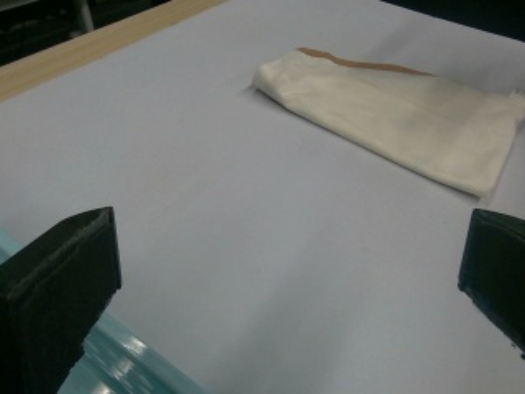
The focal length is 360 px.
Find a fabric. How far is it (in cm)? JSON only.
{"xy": [437, 125], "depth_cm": 33.3}
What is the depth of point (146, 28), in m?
0.48
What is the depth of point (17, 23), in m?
1.74
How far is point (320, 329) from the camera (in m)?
0.20
